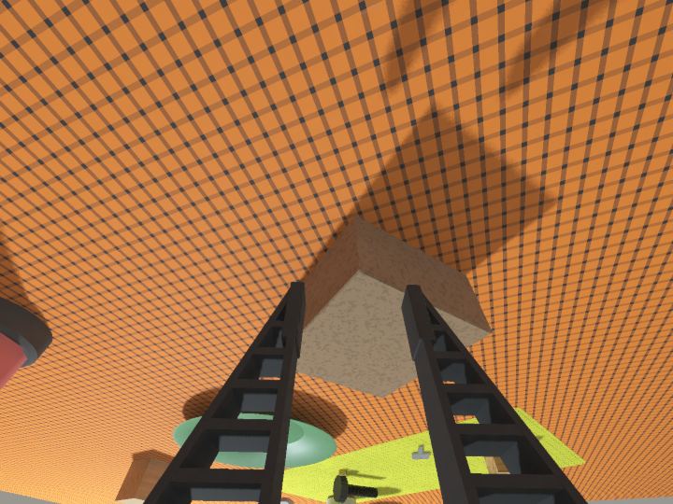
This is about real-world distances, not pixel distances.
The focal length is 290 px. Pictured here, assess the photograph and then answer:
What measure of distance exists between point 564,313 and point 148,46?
0.309 m

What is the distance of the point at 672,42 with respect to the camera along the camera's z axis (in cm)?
11.8

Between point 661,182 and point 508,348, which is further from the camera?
point 508,348

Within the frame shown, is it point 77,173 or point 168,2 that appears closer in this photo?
point 168,2

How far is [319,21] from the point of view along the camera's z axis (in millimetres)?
116

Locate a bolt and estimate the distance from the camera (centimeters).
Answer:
[350,490], 52.6 centimeters

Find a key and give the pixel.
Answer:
(421, 454)

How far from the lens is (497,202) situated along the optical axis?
16.7 centimetres

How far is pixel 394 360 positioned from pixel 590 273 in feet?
0.488

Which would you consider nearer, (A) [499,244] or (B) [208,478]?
(B) [208,478]

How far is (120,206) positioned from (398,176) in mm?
162

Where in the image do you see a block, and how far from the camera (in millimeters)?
(140, 480), 462 millimeters

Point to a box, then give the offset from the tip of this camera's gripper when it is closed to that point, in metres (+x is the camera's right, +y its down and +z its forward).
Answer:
[369,310], offset (0.010, 0.012, 0.024)

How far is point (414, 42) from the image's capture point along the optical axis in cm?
11.9

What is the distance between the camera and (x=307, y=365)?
0.193 meters

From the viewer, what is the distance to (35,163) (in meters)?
0.155

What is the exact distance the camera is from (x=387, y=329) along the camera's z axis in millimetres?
167

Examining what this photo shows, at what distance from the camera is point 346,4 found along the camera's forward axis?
11.2 cm

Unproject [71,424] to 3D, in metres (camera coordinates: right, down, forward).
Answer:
(-0.356, 0.232, 0.394)

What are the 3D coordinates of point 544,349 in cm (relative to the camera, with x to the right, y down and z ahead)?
(18.7, 8.8, 26.4)

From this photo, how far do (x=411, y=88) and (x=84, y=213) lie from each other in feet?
0.642
